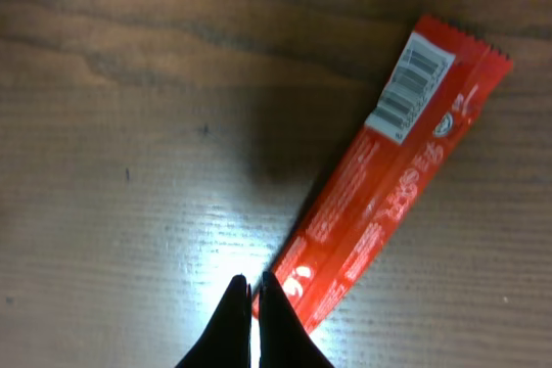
<question>Does the barcode have a width above 28 mm? Return JSON.</question>
<answer>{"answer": false}</answer>
<question>Say right or left: which way should the barcode move to be centred horizontally in this photo? Return JSON.</question>
<answer>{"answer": "left"}</answer>
<question>Please state how far the barcode at (425, 61) has to travel left/right, up/down and forward/back, in directions relative to the camera, to get to the red packet at (450, 71). [mm] Positive means right and up and forward. Return JSON.</question>
<answer>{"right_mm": 8, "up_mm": -3, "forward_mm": 0}</answer>
